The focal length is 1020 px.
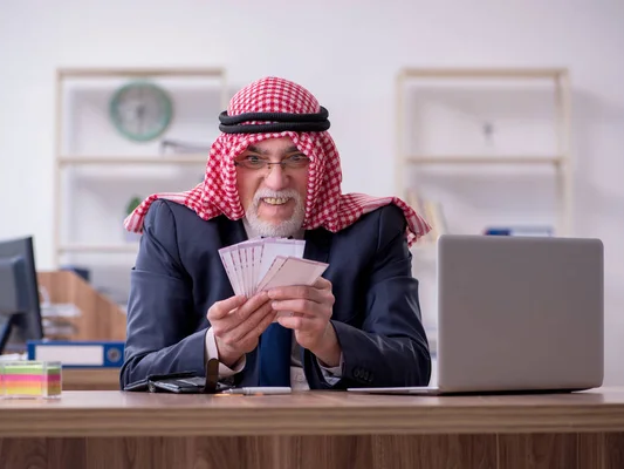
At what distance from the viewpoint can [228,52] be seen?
5.47 metres

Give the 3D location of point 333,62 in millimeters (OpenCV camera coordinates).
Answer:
(113, -917, 5470)

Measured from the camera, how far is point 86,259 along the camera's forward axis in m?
5.44

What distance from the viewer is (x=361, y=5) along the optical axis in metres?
5.51

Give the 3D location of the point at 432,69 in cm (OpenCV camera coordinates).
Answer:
(62, -85, 529)

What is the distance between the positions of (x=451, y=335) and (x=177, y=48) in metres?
4.16

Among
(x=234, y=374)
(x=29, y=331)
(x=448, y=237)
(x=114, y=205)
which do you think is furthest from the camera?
(x=114, y=205)

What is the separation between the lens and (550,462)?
1.41 m

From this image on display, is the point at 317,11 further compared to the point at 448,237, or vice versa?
the point at 317,11

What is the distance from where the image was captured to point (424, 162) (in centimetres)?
538

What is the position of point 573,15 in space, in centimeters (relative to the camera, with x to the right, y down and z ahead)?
(142, -119, 558)

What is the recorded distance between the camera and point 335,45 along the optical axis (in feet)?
18.0

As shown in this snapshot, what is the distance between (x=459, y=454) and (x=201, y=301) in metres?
1.00

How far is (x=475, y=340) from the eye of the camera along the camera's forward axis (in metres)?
1.62

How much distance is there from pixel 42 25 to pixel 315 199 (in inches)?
143

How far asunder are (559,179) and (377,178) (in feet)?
3.16

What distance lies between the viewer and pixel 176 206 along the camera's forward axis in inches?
92.4

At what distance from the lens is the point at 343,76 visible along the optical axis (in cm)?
547

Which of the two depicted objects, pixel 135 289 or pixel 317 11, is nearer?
pixel 135 289

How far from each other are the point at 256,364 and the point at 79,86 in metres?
3.65

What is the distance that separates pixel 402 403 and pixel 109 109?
435 cm

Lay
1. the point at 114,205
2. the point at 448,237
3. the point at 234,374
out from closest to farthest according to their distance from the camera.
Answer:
the point at 448,237 < the point at 234,374 < the point at 114,205

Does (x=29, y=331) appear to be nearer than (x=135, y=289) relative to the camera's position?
No
